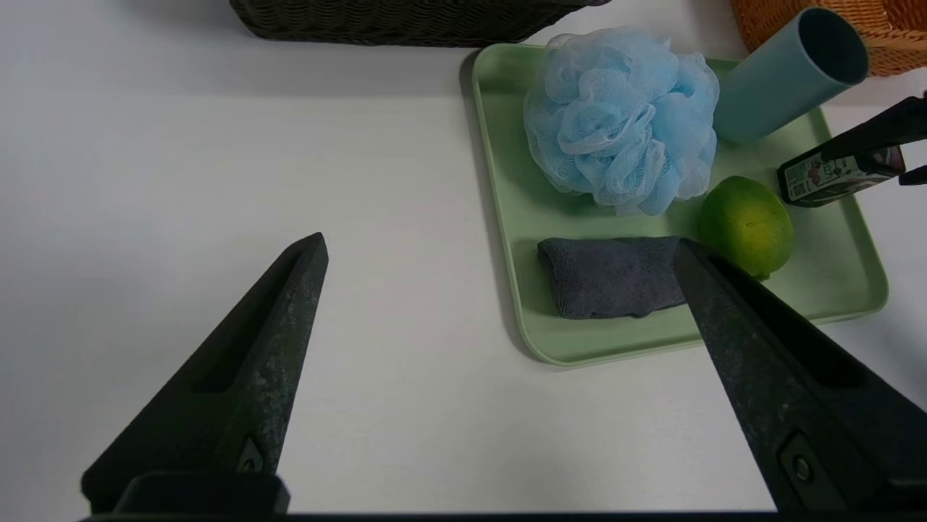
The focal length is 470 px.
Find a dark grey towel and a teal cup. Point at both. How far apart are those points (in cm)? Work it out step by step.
Dark grey towel: at (613, 276), depth ≈ 30.9 cm
Teal cup: at (809, 62), depth ≈ 34.3 cm
Difference in the image plane ≈ 22.4 cm
Depth difference = 34.3 - 30.9 = 3.4 cm
Total distance = √(difference in the image plane² + depth difference²) = √(22.4² + 3.4²) = 22.7 cm
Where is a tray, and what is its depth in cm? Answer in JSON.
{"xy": [831, 283], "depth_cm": 43.0}
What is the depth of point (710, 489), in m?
0.34
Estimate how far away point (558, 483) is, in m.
0.31
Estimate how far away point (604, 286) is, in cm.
30.6
